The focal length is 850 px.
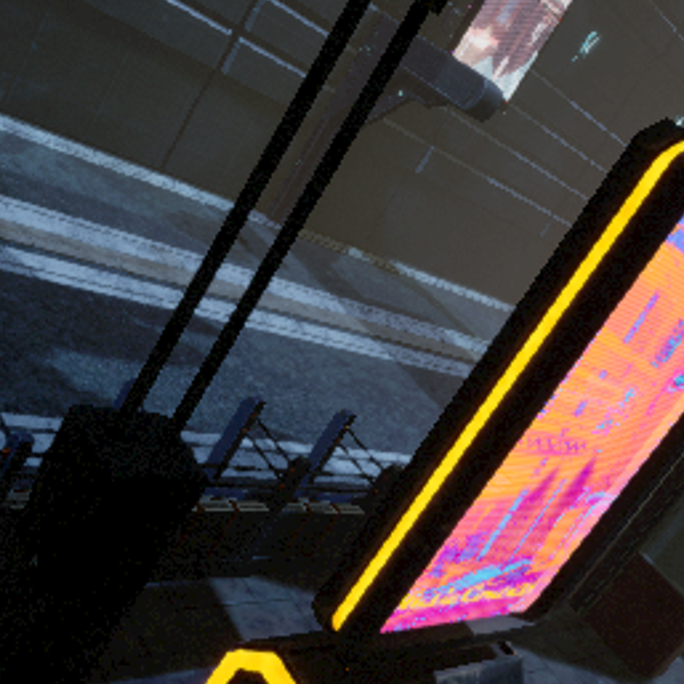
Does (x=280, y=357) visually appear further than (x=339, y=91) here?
No

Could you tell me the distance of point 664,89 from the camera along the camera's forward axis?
24507 mm

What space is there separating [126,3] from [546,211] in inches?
544

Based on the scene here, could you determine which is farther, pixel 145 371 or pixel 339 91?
pixel 339 91

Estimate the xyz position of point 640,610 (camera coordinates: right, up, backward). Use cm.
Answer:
(350, -314, -961)

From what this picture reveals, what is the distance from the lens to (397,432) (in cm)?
1238

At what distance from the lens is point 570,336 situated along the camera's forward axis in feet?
14.3

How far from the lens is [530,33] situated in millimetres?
20477

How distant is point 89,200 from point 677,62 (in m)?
17.8

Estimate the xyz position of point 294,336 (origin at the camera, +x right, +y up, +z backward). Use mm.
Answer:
(-695, 79, -13501)

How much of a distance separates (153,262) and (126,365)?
349 centimetres

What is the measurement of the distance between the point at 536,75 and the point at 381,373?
10.8 metres

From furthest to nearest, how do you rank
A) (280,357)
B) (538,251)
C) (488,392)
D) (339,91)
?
(538,251)
(339,91)
(280,357)
(488,392)

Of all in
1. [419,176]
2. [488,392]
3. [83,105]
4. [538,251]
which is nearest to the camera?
[488,392]

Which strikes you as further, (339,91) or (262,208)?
(262,208)

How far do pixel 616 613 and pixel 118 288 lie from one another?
7.49 m

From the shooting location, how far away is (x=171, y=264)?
44.0ft

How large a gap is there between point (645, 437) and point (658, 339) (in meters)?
29.5

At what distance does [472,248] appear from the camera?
24.1 m

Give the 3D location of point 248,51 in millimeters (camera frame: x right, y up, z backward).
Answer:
(-1709, 5560, -16673)

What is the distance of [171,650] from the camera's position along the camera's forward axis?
6.38m

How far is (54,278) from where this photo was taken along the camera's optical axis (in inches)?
423

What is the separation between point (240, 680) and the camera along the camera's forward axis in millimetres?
5581
